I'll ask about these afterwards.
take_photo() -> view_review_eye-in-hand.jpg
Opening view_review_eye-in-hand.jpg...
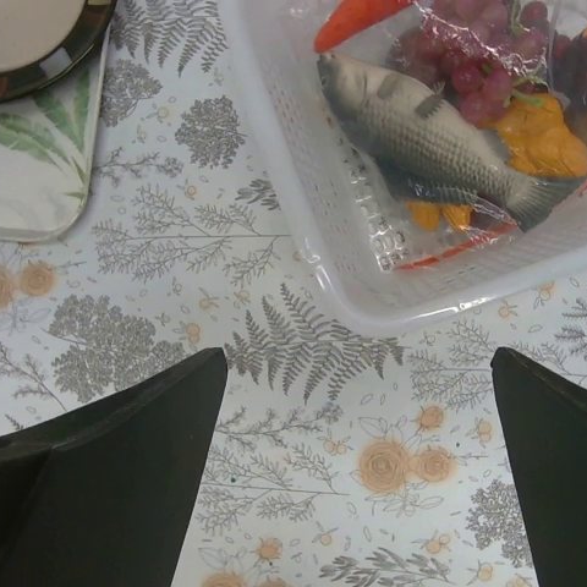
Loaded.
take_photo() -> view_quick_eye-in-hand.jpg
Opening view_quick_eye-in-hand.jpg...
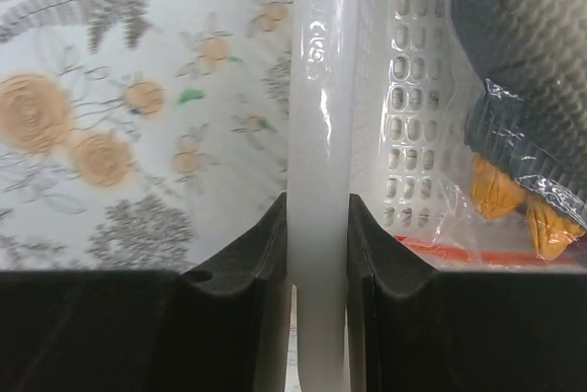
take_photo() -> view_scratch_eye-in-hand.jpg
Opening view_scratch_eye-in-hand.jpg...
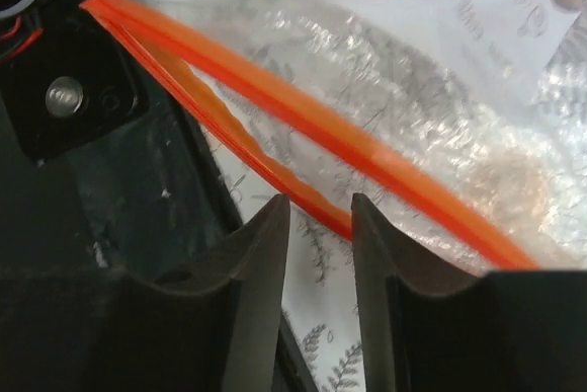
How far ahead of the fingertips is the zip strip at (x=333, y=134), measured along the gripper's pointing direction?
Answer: I'd say 0.030 meters.
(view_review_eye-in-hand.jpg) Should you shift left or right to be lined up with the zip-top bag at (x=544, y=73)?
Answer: I'd say right.
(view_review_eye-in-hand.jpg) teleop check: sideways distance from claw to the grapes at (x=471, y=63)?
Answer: For the grapes at (x=471, y=63): 0.071 meters right.
